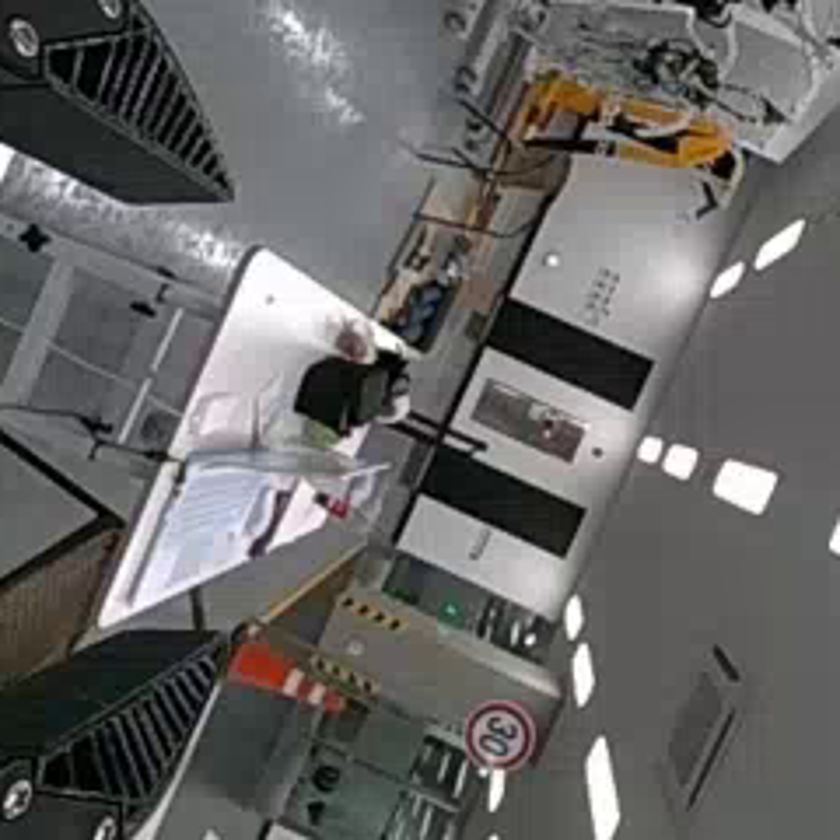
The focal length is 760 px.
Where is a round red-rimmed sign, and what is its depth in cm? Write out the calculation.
Pixel: (498, 726)
Opposite edges: (500, 701), (500, 768)
Size in the image = 768 - 701 = 67 px
Real size ≈ 42.9 cm
Depth = focal length · real size / size in the image = 760 · 42.9 / 67 = 486.6 cm
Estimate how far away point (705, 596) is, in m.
4.96
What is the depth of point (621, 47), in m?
3.98
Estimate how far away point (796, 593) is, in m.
3.73
